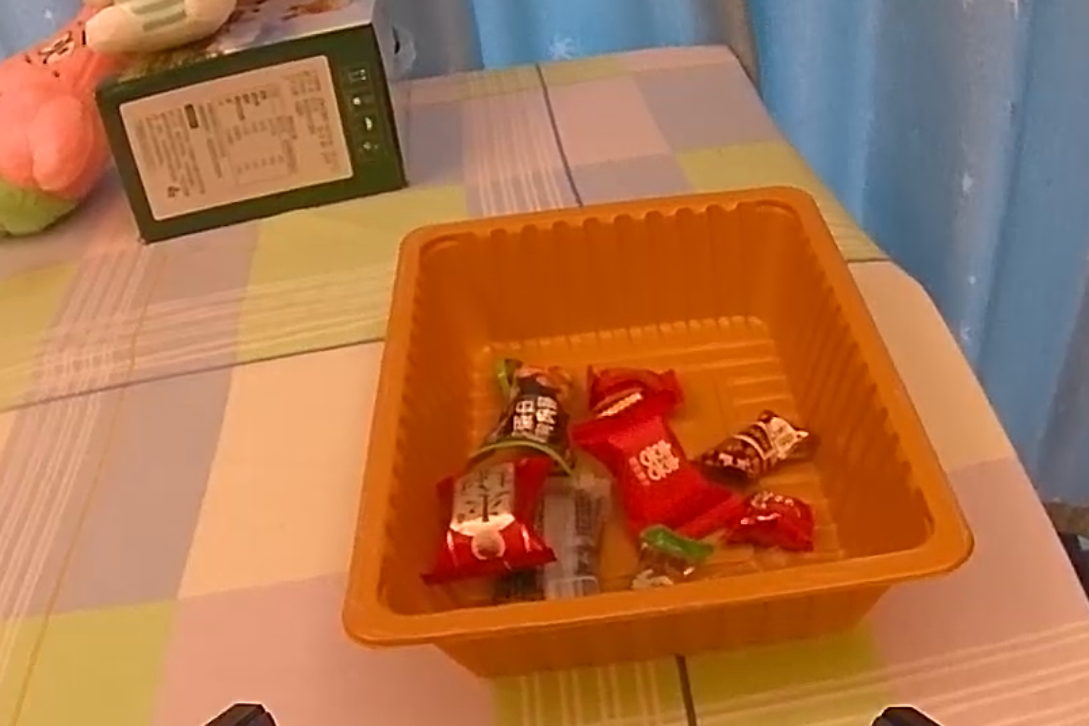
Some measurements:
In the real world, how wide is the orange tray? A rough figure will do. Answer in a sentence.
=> Measured across, the orange tray comes to 8 in.
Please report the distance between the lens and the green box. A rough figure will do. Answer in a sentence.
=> Looking through the camera, the green box is about 25 in away.
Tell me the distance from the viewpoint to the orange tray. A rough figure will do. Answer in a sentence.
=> The distance between the lens and the orange tray is 21 in.
